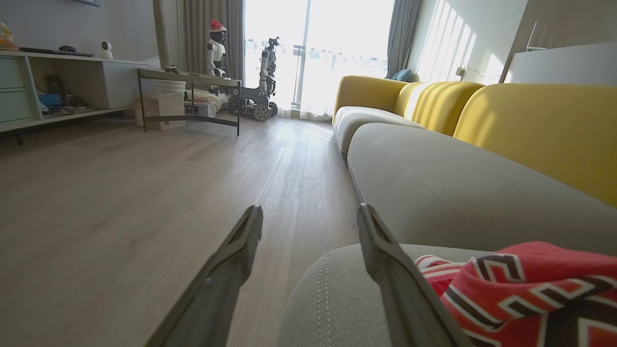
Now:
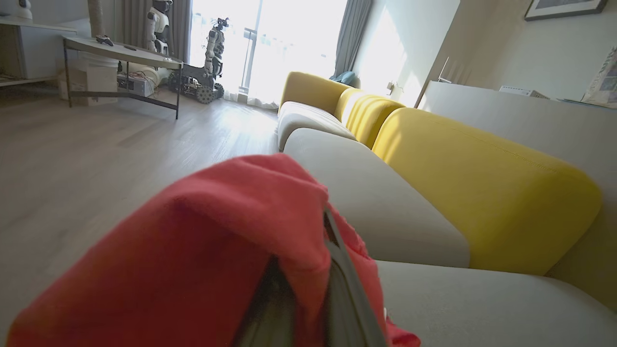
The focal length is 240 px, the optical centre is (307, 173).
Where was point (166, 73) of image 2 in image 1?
[225, 99]
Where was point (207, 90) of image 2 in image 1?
[263, 108]
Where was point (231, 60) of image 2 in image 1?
[282, 78]
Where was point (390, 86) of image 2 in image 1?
[460, 71]
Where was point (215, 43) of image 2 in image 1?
[268, 62]
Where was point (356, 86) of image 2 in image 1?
[415, 81]
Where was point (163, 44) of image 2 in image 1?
[221, 71]
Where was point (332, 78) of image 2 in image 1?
[387, 78]
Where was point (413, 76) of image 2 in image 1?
[490, 54]
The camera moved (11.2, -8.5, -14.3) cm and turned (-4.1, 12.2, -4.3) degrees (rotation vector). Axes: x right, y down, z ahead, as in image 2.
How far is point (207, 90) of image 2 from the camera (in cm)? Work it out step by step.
In image 1: (263, 108)
Lens distortion: small
Without the rotation = (263, 108) rotated by (4.1, -12.2, 4.3) degrees = (212, 79)
Shift in y = 79 - 90 = -11 px
Pixels from centre = 79 - 173 = -94 px
Depth = (focal length * move down - pixels from centre * move ahead) / shift = (240 * (-8.5) - (-94) * (-14.3)) / (-11) = (-2040 - 1344.2) / (-11) = -3384.2 / (-11) = 307.7 cm
